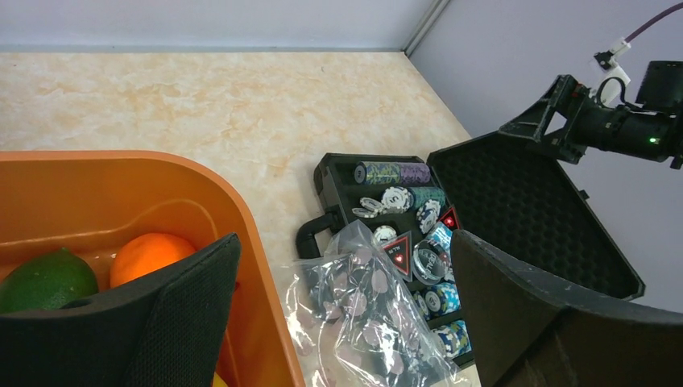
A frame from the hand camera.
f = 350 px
<question>would 6 centimetres of forward travel leave the gripper short of the green fruit</question>
<answer>Nope</answer>
<question>Is the green fruit leftwards compared to the claw?</question>
<answer>Yep</answer>
